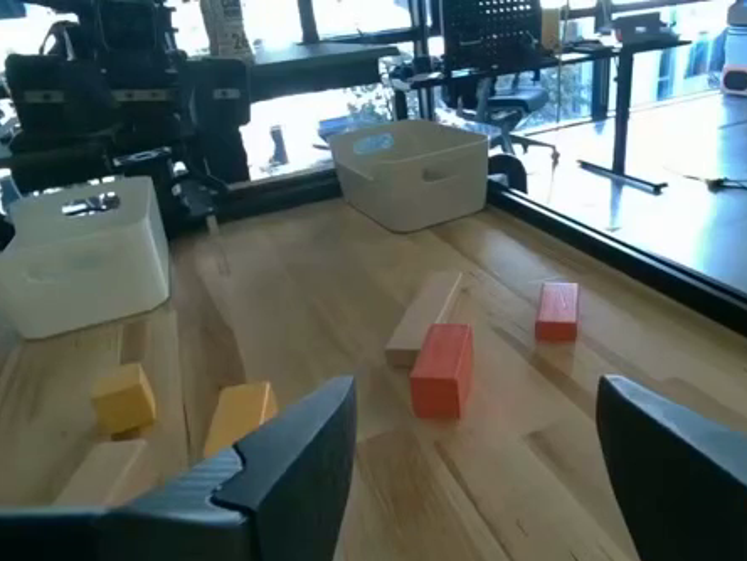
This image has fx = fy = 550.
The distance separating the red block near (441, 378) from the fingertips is 21.4 cm.
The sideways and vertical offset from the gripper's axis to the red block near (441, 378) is 0.5 cm to the left and 9.8 cm down.
